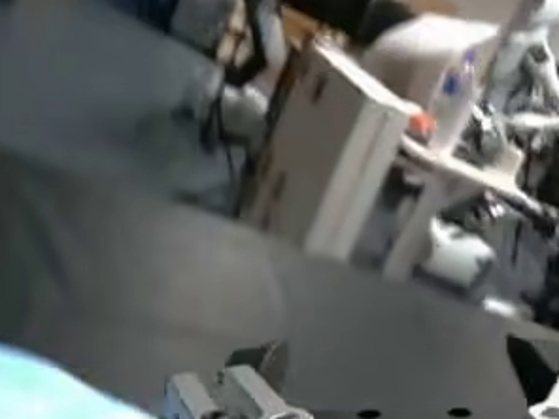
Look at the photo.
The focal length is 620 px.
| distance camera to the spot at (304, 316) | 558 millimeters |
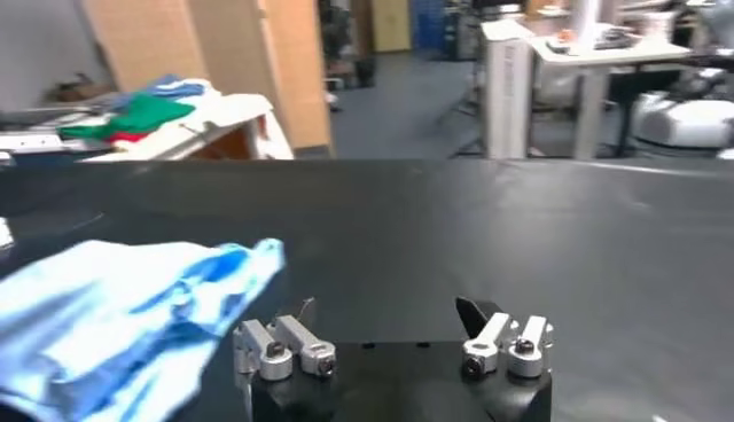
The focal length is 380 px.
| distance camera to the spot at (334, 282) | 378 millimeters |
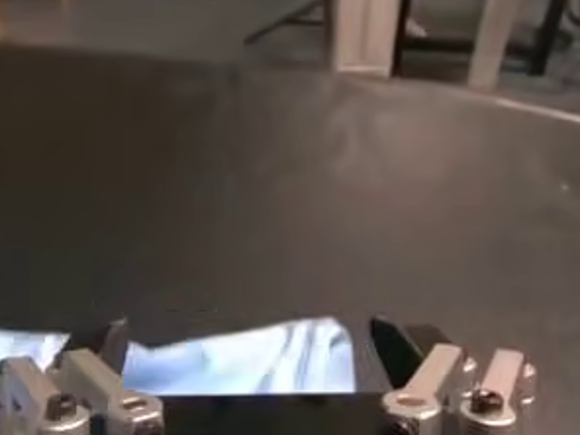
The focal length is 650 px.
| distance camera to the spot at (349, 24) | 1241 millimeters |
